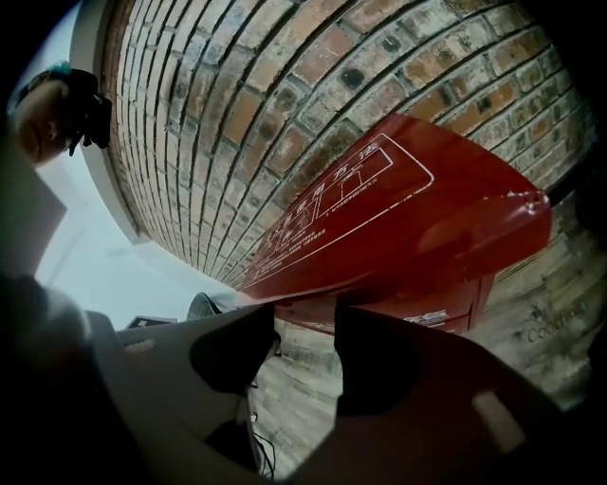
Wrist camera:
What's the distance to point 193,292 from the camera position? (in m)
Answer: roughly 1.05 m
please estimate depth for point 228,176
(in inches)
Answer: roughly 13 in
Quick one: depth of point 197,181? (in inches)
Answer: roughly 14 in
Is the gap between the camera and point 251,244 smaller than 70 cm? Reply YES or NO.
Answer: YES
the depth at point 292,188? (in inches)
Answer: roughly 13 in
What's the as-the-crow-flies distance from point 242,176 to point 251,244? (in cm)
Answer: roughly 30 cm
